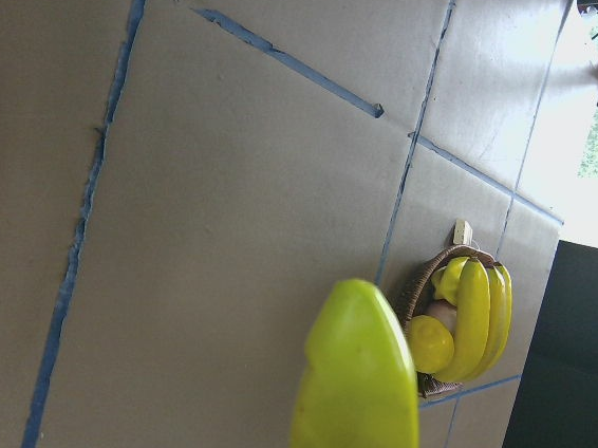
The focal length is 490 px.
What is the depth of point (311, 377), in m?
0.24
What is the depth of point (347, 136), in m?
0.53
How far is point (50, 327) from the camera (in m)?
0.34
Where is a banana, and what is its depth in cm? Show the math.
Pixel: (471, 329)
Edge pixels: (453, 382), (484, 269)
Size in pixels = √((484 - 453)² + (382 - 269)²) = 117 px
Actual size ≈ 16.0 cm
Distance from the camera = focal length · actual size / size in pixels = 490 · 16.0 / 117 = 67.0 cm
